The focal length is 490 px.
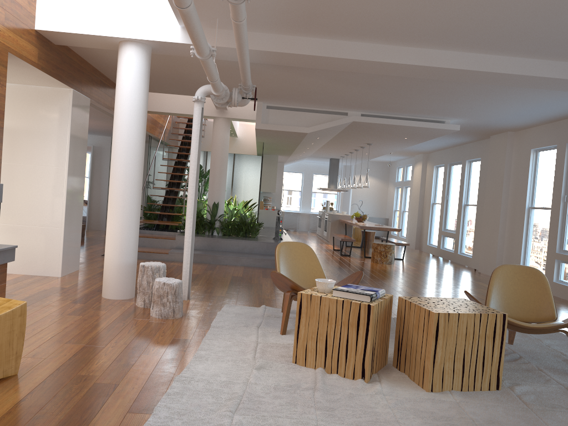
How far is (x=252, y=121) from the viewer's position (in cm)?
944

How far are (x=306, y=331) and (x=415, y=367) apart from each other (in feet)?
2.51

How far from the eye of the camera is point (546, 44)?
463cm

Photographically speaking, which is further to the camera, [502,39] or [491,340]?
[502,39]

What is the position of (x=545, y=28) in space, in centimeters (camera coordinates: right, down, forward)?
(225, -159, 424)

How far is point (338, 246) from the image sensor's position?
42.5 ft

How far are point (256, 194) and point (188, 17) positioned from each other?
10.7 m

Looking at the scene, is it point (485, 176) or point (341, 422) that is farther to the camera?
point (485, 176)

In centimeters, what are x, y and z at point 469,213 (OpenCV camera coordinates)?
(412, 1, 1092)

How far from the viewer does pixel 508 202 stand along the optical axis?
9.10 metres

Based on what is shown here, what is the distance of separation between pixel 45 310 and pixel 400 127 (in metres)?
6.26

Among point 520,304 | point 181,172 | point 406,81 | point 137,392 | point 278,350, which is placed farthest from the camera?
point 181,172

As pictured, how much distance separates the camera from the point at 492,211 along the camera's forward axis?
9.41 metres

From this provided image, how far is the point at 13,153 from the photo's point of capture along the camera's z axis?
589cm

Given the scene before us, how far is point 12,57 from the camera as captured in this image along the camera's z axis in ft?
15.0

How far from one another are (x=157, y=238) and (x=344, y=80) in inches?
170

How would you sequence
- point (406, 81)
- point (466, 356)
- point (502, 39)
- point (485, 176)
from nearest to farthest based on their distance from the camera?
point (466, 356) < point (502, 39) < point (406, 81) < point (485, 176)

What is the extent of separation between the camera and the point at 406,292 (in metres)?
6.77

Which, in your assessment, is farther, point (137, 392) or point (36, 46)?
point (36, 46)

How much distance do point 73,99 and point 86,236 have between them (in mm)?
5370

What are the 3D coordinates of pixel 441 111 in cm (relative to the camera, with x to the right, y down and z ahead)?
(247, -159, 771)

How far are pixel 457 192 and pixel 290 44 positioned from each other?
7927 mm

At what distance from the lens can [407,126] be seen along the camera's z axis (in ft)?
27.2
